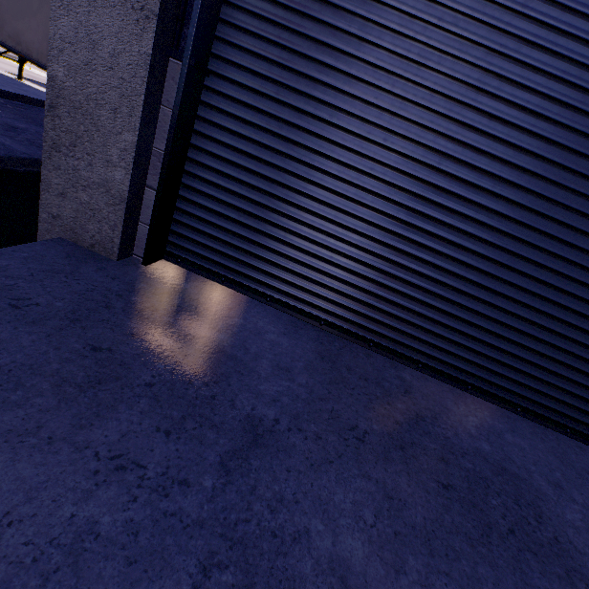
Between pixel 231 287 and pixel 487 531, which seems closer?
pixel 487 531

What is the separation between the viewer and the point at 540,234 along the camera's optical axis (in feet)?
7.31

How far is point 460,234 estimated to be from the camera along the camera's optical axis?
2318 mm

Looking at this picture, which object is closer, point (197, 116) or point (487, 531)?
point (487, 531)

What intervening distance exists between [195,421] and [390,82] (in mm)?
2404

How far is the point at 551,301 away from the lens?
237cm

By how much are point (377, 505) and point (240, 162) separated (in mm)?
2387

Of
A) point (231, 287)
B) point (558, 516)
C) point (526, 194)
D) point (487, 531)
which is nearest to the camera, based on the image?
point (487, 531)

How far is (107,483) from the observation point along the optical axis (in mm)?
1100

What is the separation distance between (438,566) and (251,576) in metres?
0.81

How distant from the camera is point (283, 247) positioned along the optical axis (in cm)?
258

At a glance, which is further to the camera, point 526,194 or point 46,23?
point 46,23

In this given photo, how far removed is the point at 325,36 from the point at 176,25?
3.22 feet

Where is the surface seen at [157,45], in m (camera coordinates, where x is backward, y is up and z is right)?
(-1.92, 1.57, -0.86)

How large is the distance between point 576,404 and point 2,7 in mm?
16837

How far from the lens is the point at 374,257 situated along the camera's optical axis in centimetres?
248

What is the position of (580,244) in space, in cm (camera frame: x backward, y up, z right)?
(-220, 37, 208)

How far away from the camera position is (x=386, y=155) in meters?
2.22

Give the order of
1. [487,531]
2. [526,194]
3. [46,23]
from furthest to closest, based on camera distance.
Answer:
[46,23] → [526,194] → [487,531]

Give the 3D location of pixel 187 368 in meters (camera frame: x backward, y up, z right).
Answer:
(-1.73, -0.42, -0.60)

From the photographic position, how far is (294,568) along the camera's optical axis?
3.56 feet

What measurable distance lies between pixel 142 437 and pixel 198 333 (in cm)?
83

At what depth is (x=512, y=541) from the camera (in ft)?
5.01
